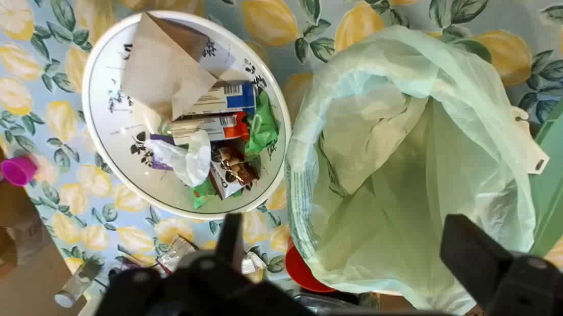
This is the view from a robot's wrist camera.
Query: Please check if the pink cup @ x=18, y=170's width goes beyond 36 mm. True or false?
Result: true
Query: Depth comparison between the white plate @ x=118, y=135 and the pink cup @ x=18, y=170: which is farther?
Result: pink cup
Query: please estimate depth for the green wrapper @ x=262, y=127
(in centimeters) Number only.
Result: 55
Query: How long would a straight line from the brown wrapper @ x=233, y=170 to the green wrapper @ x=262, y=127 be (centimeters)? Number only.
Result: 9
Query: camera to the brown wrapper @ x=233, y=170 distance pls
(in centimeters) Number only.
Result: 60
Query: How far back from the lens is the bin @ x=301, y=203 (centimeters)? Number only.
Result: 41
